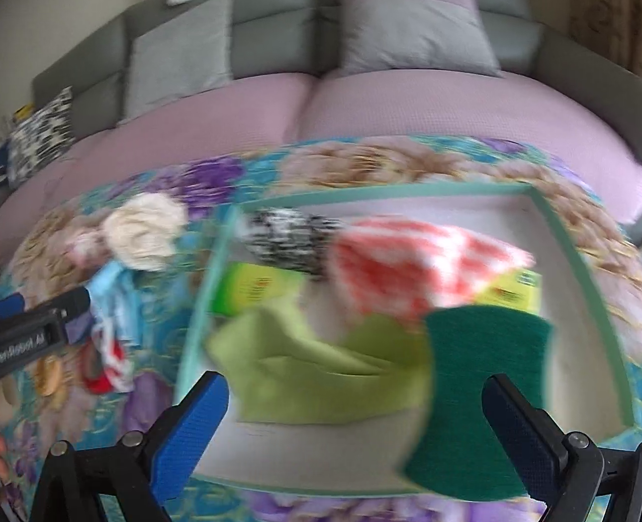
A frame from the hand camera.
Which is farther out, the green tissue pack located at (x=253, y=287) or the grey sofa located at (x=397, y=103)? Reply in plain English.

Between the green tissue pack located at (x=253, y=287) and the grey sofa located at (x=397, y=103), the one lying at greater depth is the grey sofa.

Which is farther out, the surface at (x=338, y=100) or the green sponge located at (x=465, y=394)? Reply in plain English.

Between the surface at (x=338, y=100) and the green sponge located at (x=465, y=394), the one lying at greater depth is the surface at (x=338, y=100).

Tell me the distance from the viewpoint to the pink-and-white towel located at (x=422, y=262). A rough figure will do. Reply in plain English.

In camera coordinates, the pink-and-white towel located at (x=422, y=262) has a depth of 17 cm.

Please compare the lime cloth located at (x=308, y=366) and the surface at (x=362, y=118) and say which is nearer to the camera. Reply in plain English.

Of the lime cloth located at (x=308, y=366) and the surface at (x=362, y=118), nearest the camera position is the lime cloth located at (x=308, y=366).

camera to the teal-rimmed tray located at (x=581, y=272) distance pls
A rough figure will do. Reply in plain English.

The teal-rimmed tray located at (x=581, y=272) appears at a camera distance of 17 cm.

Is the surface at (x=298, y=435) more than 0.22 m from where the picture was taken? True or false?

False

